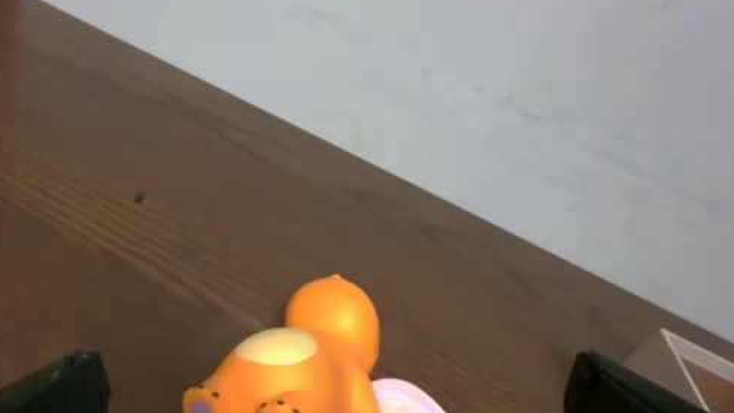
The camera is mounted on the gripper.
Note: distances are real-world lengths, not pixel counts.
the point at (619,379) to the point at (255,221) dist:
37.1 centimetres.
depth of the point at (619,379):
8.1 centimetres.
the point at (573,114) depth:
56.5 centimetres.
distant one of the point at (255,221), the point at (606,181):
The point at (606,181).
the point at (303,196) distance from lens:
49.7 centimetres.
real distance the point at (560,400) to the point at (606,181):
29.2 centimetres.
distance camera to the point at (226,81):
61.9 centimetres.
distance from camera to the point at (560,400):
40.7 centimetres.
